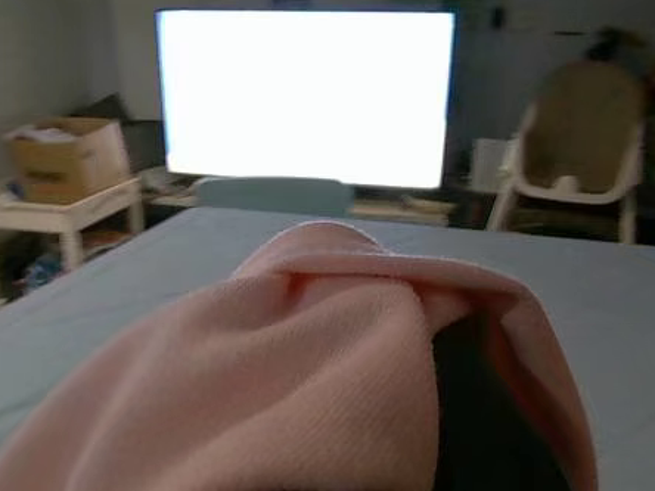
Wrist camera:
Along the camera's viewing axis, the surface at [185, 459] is 6.1 centimetres out.
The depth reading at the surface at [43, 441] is 7.4 centimetres.
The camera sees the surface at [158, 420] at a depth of 6.4 centimetres.
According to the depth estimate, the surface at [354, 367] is 6.2 centimetres from the camera.
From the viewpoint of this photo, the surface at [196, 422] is 6.3 centimetres away.
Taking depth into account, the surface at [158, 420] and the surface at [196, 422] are 0.4 centimetres apart.
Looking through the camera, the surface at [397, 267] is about 7.9 centimetres away.
